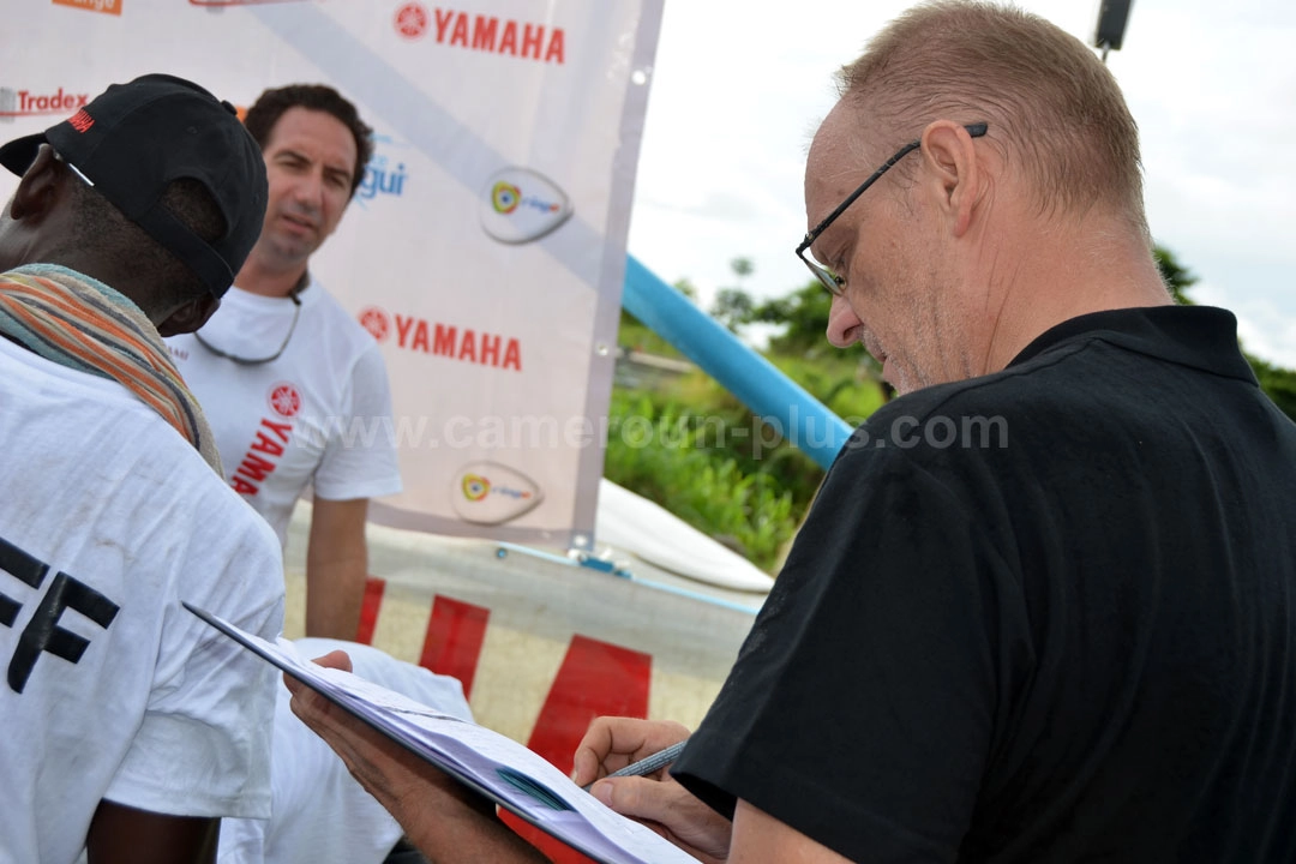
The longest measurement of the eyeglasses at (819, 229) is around 0.16 m.
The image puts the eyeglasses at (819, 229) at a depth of 1.24 m.
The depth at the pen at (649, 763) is 1.25 m.
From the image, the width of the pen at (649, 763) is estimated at 0.01 m.
